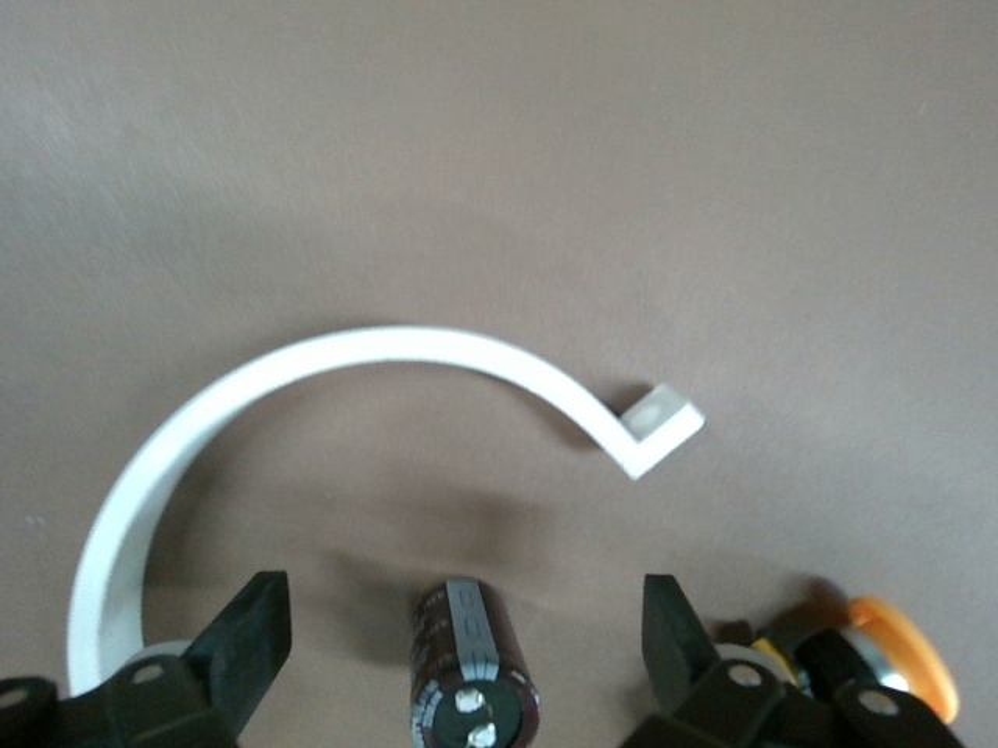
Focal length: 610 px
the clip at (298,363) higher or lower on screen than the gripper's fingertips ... higher
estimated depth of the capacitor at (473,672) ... 5.1 in
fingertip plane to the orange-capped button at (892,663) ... 0.3 in
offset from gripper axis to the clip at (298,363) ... left by 1.5 in, up by 2.7 in
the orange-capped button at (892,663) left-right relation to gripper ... right
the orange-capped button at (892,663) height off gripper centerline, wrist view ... down by 0.8 in
